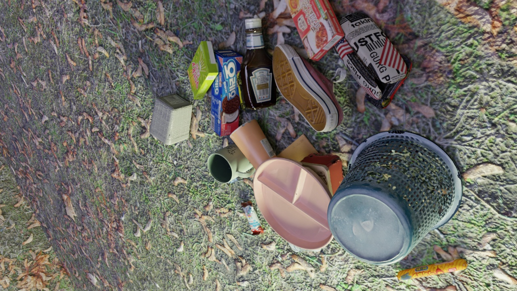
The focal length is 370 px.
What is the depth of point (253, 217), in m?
1.04
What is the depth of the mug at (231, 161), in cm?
95.1
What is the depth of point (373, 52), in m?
0.65
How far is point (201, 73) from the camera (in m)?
0.91
